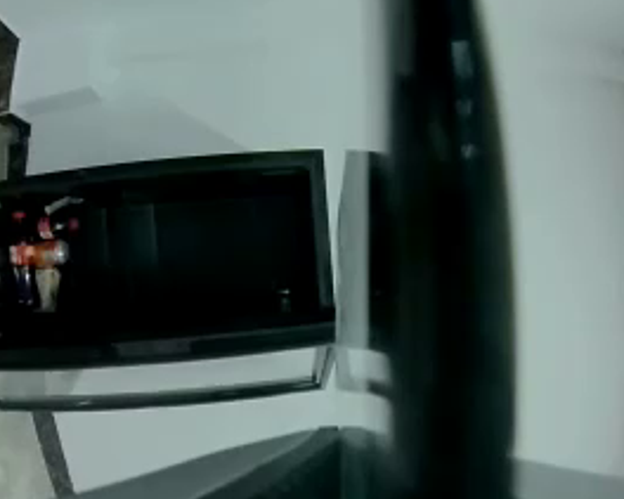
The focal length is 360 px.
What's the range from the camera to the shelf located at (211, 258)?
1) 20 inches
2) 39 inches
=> 2
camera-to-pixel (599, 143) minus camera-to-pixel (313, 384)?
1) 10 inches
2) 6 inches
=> 1
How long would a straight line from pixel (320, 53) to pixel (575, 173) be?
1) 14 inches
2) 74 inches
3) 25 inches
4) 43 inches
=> 4
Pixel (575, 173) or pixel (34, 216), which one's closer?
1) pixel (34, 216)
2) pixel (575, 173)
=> 1
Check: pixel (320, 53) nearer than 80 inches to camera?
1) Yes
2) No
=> 1
